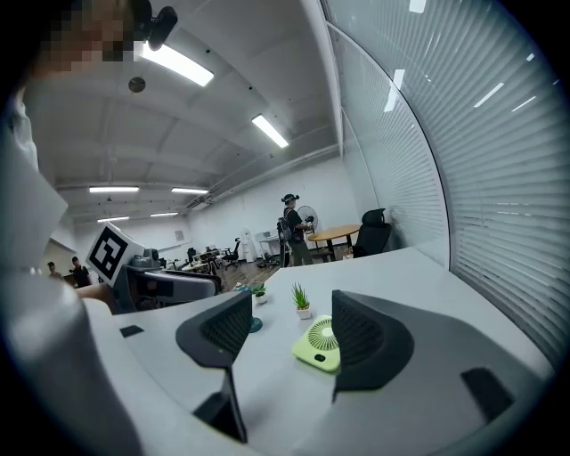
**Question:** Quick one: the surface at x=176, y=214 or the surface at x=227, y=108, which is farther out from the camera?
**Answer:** That would be the surface at x=176, y=214.

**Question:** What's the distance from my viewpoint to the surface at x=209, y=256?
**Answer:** Approximately 2.54m.

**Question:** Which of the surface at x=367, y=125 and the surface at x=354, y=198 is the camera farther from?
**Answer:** The surface at x=354, y=198 is further.

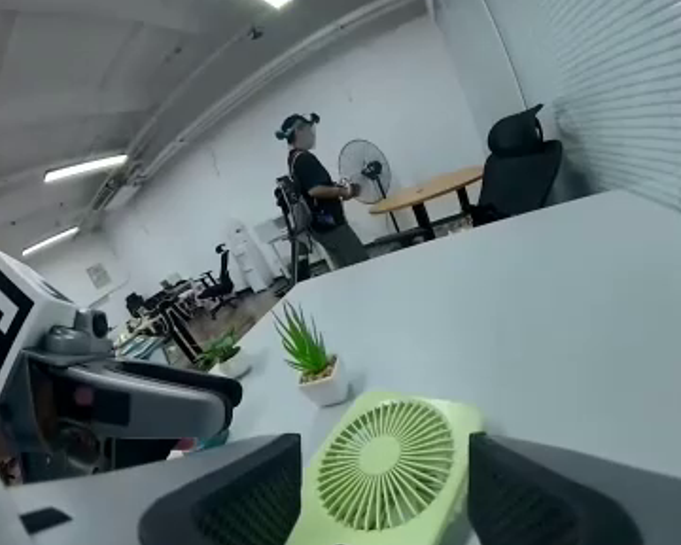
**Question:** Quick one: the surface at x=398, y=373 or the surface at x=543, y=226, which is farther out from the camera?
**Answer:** That would be the surface at x=543, y=226.

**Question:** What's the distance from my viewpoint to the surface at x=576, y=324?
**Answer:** Approximately 0.25m.

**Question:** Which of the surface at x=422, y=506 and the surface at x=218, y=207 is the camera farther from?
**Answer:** The surface at x=218, y=207 is further.

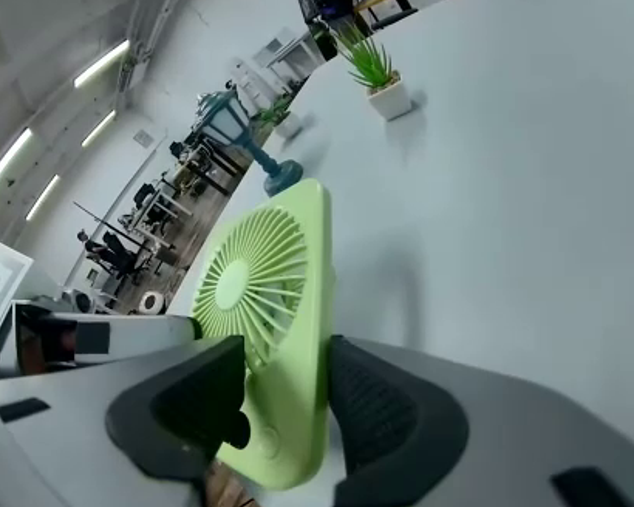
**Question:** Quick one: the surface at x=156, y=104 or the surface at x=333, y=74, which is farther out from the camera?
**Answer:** That would be the surface at x=156, y=104.

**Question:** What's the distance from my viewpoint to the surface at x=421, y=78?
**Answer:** Approximately 0.29m.

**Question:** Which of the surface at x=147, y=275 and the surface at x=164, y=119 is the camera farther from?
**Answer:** The surface at x=164, y=119 is further.

